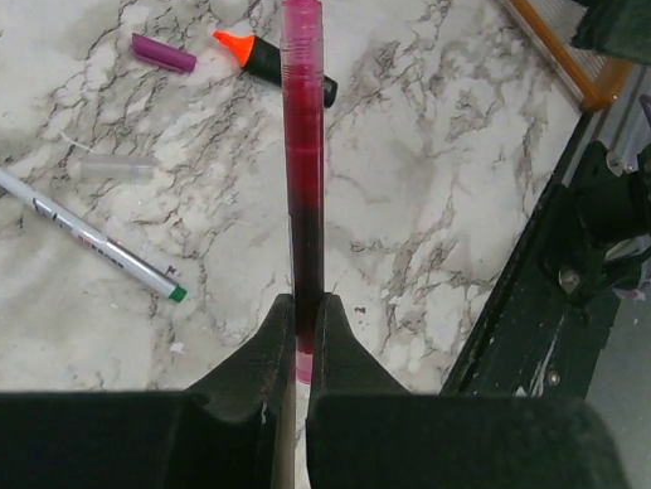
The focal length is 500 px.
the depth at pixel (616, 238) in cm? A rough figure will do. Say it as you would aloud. forty-eight centimetres
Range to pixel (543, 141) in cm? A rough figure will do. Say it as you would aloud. fifty-two centimetres
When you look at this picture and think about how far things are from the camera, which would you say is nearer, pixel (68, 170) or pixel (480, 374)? pixel (68, 170)
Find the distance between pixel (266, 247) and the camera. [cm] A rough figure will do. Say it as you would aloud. thirty-four centimetres
